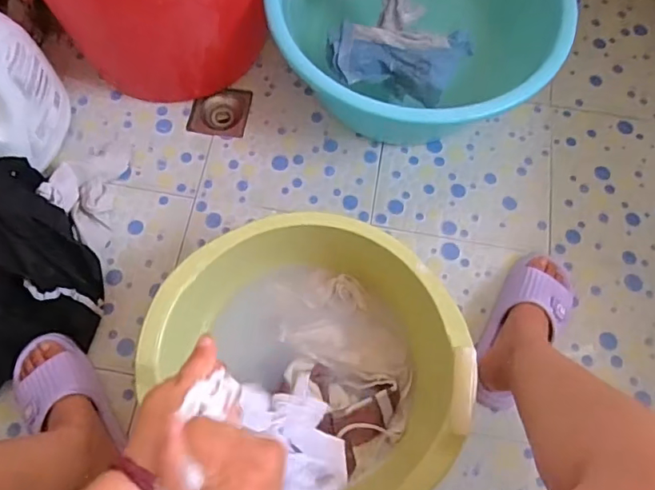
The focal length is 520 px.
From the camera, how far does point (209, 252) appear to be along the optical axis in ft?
2.196

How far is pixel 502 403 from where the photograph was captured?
767 millimetres

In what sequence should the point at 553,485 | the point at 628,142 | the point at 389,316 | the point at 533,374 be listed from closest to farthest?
the point at 553,485 < the point at 533,374 < the point at 389,316 < the point at 628,142

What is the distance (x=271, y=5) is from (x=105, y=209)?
0.416 meters

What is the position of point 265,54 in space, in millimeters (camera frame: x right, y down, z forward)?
(-117, -356, 971)

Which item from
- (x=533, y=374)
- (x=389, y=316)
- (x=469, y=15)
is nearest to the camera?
(x=533, y=374)

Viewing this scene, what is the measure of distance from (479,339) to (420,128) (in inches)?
14.23

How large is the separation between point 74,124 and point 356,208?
516mm

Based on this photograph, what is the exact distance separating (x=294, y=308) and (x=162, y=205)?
0.298m

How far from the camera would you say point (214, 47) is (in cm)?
82.9

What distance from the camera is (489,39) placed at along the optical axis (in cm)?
83.6

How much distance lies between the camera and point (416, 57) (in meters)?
0.777

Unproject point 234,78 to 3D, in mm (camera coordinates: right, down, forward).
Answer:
(-171, -306, 953)

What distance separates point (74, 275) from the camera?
2.475ft

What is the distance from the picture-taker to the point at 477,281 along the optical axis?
838 mm

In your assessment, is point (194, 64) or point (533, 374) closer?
point (533, 374)

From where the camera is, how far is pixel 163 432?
1.000ft

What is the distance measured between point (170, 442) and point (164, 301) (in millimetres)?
354

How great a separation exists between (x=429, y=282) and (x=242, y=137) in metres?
0.445

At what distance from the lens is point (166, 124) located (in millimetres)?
920

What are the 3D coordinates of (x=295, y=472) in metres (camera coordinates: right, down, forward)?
(-0.030, 0.210, 0.482)

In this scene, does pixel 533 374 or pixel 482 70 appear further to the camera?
pixel 482 70

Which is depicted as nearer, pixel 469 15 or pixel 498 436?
pixel 498 436
